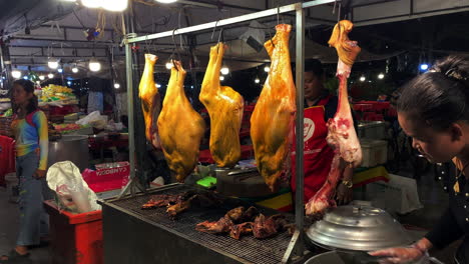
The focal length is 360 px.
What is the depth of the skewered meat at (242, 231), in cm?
213.7
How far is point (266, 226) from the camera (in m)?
2.087
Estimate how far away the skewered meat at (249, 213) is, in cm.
235.7
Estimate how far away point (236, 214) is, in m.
2.311
